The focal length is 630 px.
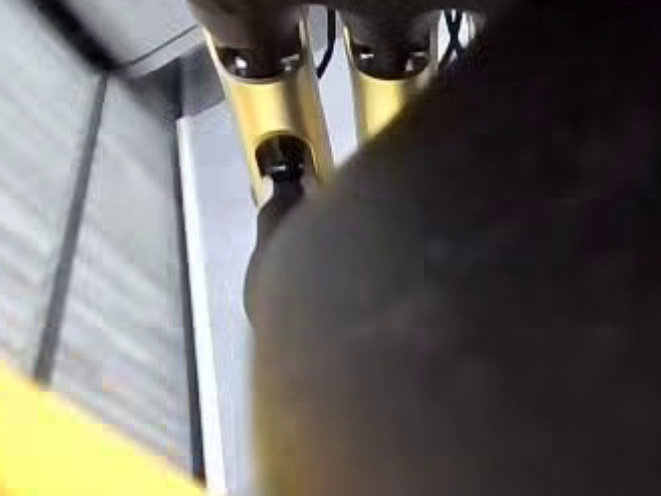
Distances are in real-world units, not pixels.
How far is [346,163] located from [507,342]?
1.09 inches

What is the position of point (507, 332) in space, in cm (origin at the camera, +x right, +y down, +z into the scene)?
(1.4, 0.7, 4.9)

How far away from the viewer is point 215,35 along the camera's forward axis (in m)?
0.111

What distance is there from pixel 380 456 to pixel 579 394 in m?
0.019

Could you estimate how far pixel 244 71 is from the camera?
0.123 meters

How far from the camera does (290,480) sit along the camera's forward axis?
6.4 cm

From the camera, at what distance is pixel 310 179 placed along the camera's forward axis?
13.3 centimetres

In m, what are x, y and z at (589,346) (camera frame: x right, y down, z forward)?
(0.020, 0.007, 0.045)

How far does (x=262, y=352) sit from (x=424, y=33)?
0.240 feet

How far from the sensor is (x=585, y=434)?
4.4 cm

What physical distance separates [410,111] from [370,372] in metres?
0.025

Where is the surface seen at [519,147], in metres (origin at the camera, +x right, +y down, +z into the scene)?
(0.016, -0.008, 0.052)

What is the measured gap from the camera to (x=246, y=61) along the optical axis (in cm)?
11.9

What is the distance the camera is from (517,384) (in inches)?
1.87

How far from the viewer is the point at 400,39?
4.54 inches

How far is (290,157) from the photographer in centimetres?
13.2
